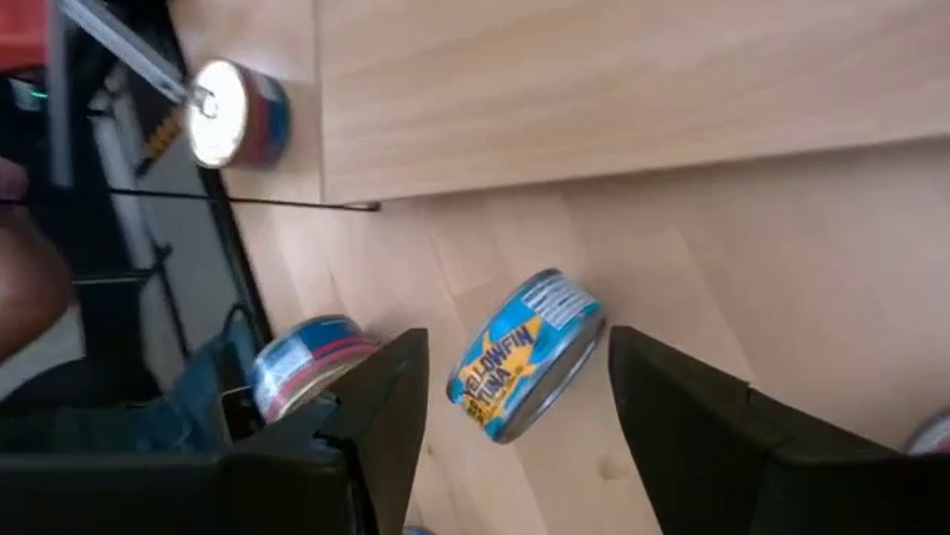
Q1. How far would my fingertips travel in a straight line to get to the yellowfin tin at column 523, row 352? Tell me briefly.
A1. Around 3.7 in, I'd say.

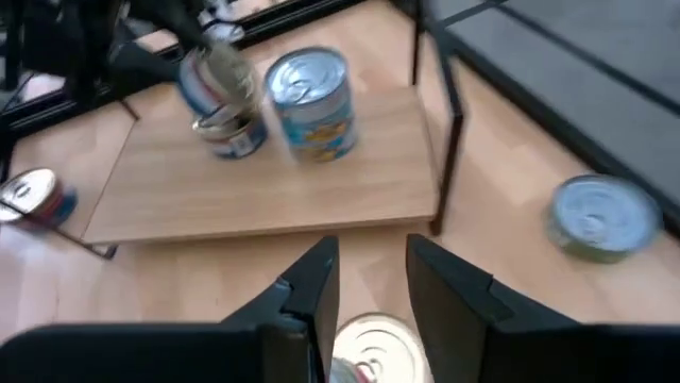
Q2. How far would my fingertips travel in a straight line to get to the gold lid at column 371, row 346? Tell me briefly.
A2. Around 8.4 in, I'd say.

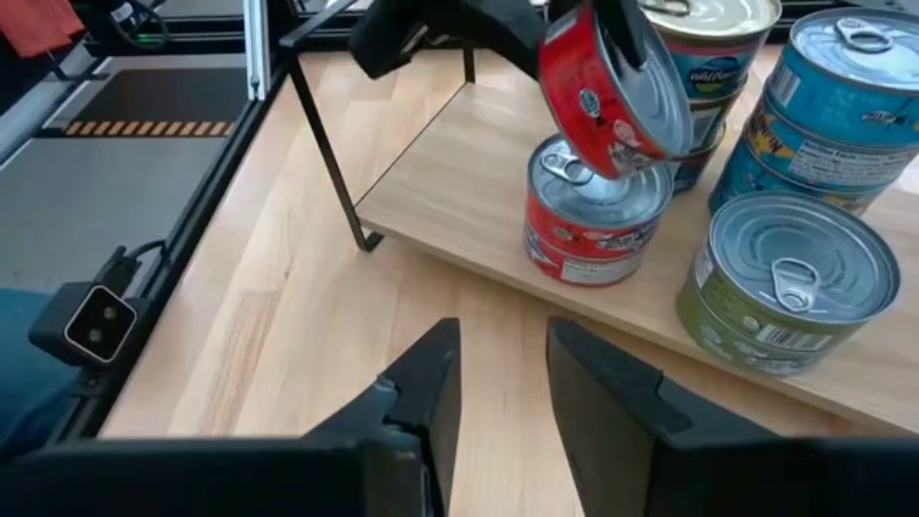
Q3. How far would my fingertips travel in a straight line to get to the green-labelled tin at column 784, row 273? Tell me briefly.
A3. Around 7.8 in, I'd say.

